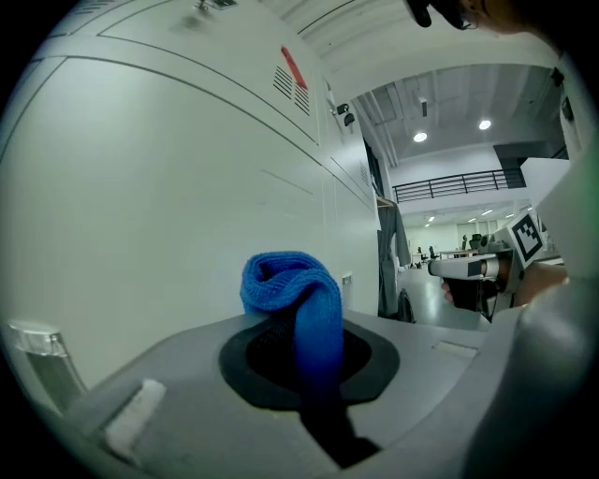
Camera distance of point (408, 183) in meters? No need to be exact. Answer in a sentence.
The camera is 4.8 metres from point (408, 183).
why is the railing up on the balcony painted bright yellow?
the railing isn't bright yellow, it's dark.
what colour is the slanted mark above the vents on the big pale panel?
red
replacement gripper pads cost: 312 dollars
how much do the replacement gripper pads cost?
312 dollars
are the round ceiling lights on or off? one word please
on
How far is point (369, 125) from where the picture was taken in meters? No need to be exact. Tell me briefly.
Somewhere near 3.5 metres.
